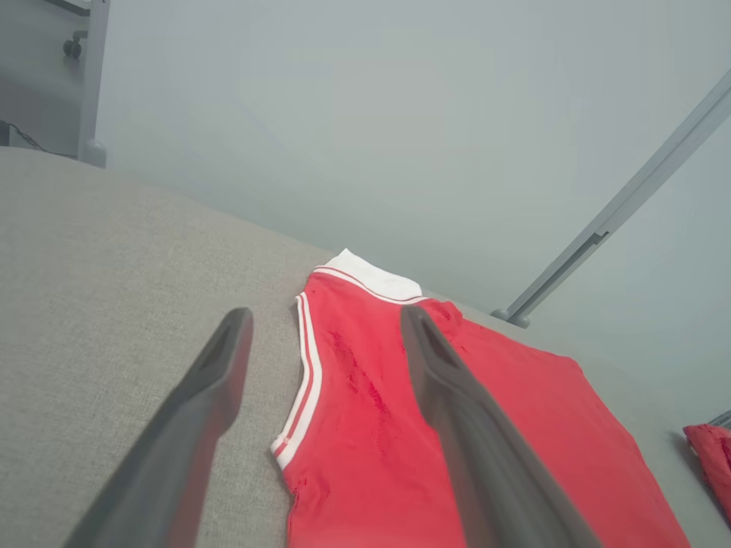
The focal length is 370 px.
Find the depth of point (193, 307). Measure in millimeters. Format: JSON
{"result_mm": 289}

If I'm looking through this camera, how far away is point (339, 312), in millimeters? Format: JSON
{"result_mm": 358}

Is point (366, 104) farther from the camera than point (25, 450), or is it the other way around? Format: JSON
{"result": "point (366, 104)"}

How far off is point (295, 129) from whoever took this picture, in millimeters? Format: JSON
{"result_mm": 663}

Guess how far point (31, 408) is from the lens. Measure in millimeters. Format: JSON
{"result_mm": 182}

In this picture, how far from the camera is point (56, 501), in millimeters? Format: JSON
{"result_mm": 159}

